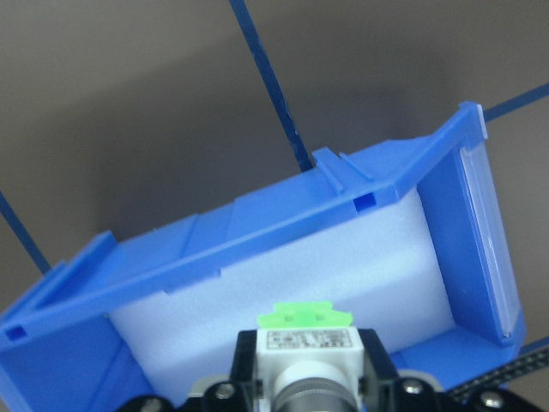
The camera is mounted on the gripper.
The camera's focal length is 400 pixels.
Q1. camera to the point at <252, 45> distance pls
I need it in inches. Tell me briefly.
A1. The range from the camera to the point at <252, 45> is 11.9 inches.

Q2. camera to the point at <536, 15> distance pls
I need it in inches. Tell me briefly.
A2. The range from the camera to the point at <536, 15> is 12.1 inches.

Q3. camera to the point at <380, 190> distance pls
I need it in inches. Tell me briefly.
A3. The range from the camera to the point at <380, 190> is 7.5 inches.

